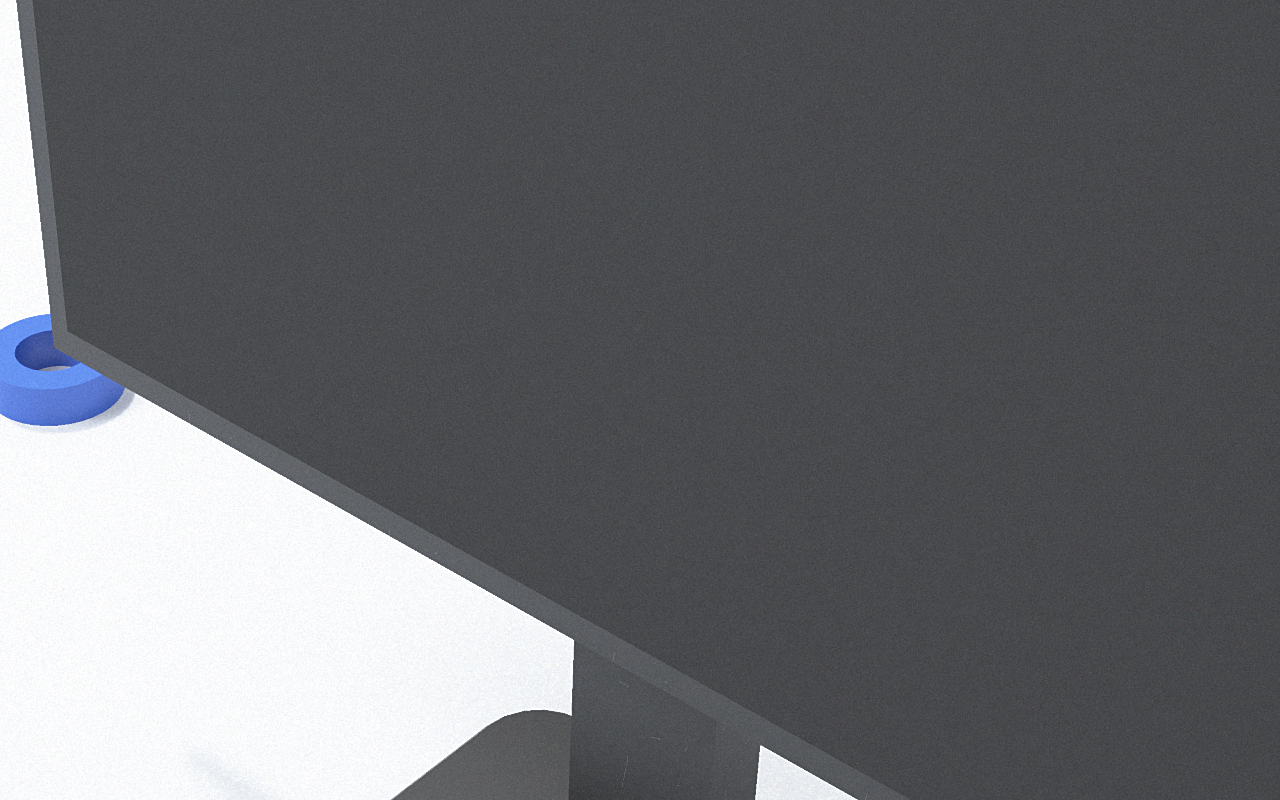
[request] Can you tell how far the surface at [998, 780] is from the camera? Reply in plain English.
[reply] Looking through the camera, the surface at [998, 780] is about 666 mm away.
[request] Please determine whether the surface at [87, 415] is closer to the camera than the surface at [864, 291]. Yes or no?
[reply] no
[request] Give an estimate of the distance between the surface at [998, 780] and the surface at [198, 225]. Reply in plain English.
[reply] Measured point to point, the surface at [998, 780] and the surface at [198, 225] are 304 mm apart.
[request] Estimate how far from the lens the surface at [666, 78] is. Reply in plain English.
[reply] Seen from the camera, the surface at [666, 78] lies at a depth of 633 mm.
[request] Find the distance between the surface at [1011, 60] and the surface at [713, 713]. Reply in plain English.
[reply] distance from the surface at [1011, 60] to the surface at [713, 713] is roughly 244 mm
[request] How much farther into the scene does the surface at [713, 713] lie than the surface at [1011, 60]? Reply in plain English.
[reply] The surface at [713, 713] is farther from the camera than the surface at [1011, 60] by 168 mm.
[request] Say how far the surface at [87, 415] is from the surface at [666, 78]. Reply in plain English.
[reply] The straight-line distance between the surface at [87, 415] and the surface at [666, 78] is 514 mm.
